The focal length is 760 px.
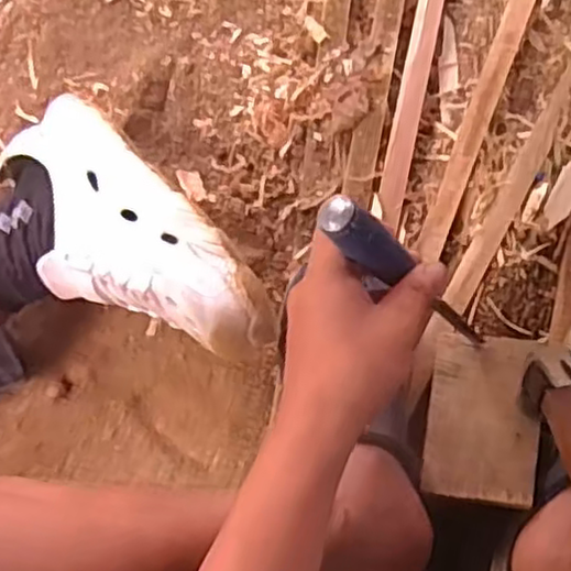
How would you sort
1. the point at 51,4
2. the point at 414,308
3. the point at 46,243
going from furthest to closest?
the point at 51,4 > the point at 46,243 > the point at 414,308

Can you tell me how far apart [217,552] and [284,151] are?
0.403m

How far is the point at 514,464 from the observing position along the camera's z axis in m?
0.522

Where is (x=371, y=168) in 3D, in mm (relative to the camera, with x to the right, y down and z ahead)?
(76, -101, 656)

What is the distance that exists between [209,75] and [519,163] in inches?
11.53

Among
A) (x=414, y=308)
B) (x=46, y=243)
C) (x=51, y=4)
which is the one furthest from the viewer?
(x=51, y=4)

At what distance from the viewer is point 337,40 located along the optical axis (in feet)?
2.273

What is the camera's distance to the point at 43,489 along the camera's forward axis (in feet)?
1.402

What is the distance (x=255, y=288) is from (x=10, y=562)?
225 millimetres

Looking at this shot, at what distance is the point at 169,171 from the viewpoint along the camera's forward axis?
71.2cm

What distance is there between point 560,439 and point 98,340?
1.323 feet

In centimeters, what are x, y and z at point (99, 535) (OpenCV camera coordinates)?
(-9.3, 12.9, 41.4)

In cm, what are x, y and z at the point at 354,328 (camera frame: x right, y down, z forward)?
(3.6, 2.1, 38.0)

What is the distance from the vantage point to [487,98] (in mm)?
645

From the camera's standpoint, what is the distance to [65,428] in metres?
0.674

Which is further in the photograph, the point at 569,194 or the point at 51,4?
the point at 51,4

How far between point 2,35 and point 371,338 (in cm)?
55.1

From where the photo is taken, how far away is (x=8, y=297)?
63.3 centimetres

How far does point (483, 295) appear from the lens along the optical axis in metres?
0.614

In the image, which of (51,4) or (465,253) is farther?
(51,4)

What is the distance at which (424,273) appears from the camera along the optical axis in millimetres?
423

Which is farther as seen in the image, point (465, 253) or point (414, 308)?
point (465, 253)

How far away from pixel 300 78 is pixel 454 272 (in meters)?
0.223
